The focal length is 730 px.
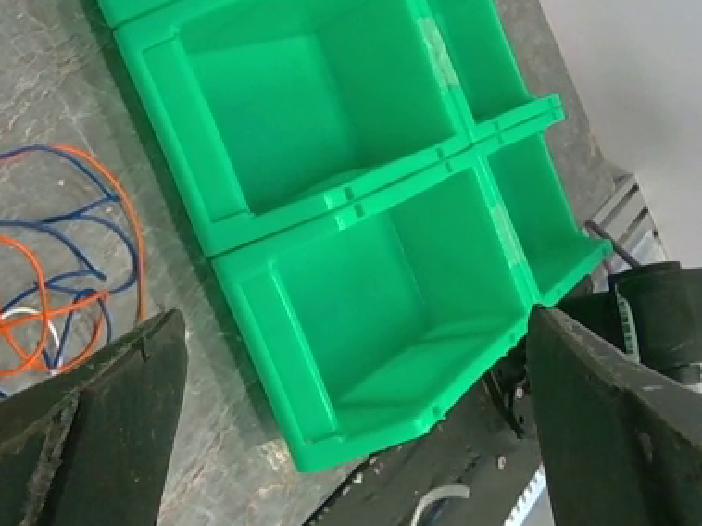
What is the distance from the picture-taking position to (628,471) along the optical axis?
0.307 ft

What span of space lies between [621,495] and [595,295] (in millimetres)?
487

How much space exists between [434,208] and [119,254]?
207mm

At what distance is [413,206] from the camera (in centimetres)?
48.3

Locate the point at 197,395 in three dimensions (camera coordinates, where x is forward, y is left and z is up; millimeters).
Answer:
(371, 78, -67)

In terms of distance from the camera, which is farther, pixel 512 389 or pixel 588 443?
pixel 512 389

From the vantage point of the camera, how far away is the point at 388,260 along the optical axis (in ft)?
1.605

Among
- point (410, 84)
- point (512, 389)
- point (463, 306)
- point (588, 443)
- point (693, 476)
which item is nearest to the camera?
point (693, 476)

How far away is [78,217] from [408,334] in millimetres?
230

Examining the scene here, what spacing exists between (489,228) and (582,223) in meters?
0.295

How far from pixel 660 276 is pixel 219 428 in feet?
1.060

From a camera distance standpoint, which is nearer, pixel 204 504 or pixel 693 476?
pixel 693 476

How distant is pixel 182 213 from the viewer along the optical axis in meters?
0.386

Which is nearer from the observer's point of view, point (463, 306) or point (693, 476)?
point (693, 476)

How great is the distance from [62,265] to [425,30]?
25.2cm

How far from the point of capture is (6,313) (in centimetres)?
30.2

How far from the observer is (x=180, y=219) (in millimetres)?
385

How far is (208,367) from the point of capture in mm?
379

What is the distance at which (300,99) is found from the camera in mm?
463

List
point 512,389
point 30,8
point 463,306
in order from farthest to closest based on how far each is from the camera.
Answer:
1. point 512,389
2. point 463,306
3. point 30,8

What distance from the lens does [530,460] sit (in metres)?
0.558

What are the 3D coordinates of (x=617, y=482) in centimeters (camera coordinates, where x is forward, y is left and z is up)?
(9.8, -3.6, -2.9)

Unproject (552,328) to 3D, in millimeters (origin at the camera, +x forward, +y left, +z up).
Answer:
(132, -37, -12)
